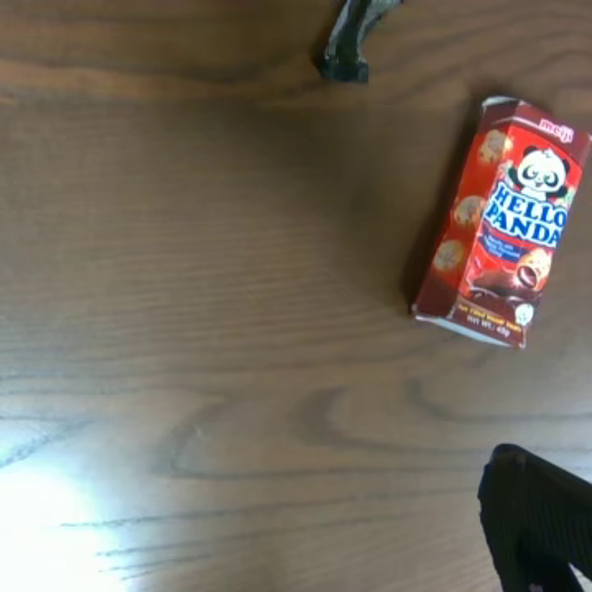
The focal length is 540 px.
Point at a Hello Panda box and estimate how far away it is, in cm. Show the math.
Pixel: (522, 175)
Endpoints: (466, 334), (543, 112)
Apparent size = sqrt((543 - 466)^2 + (334 - 112)^2) = 235 px
Real size: about 14.4 cm
Depth = focal length * real size / apparent size = 540 * 14.4 / 235 = 33.1 cm
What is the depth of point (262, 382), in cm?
33.5
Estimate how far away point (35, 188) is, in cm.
29.8
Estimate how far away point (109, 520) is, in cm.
31.5
